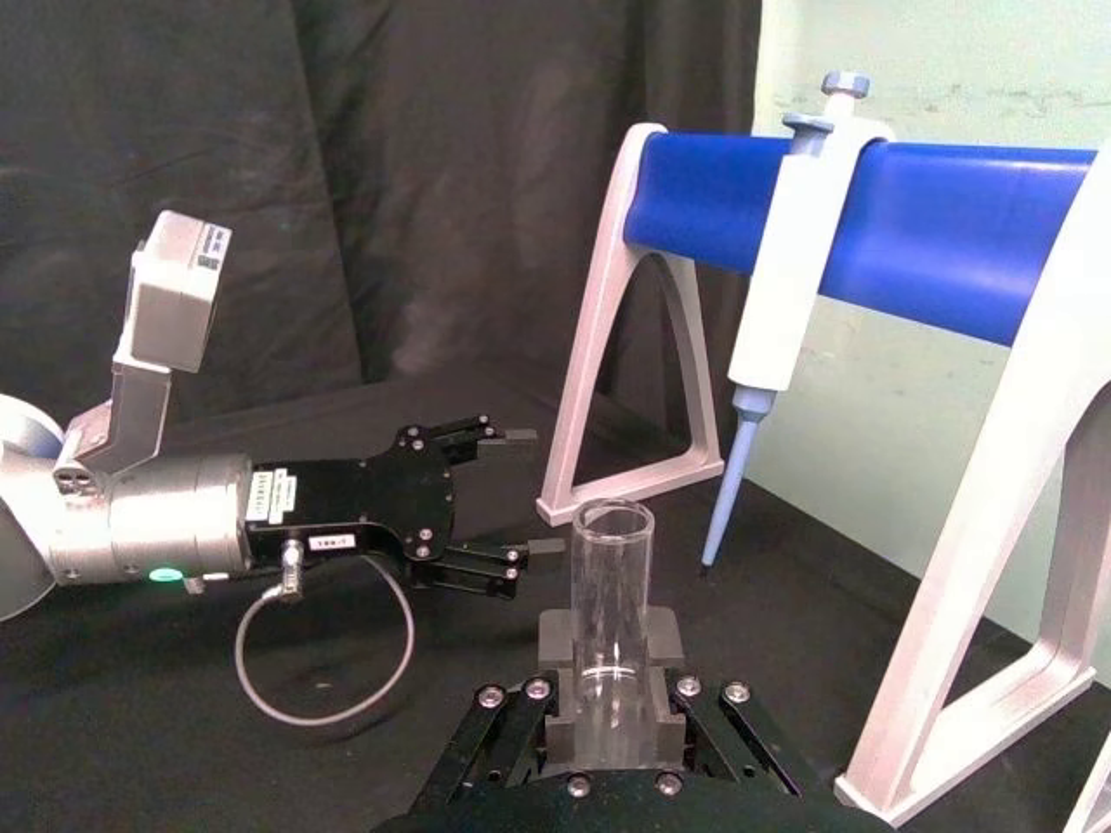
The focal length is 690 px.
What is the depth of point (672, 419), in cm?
95.2
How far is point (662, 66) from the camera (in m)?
0.749
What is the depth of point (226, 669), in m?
0.387
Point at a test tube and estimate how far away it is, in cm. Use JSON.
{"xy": [618, 590], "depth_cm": 14.1}
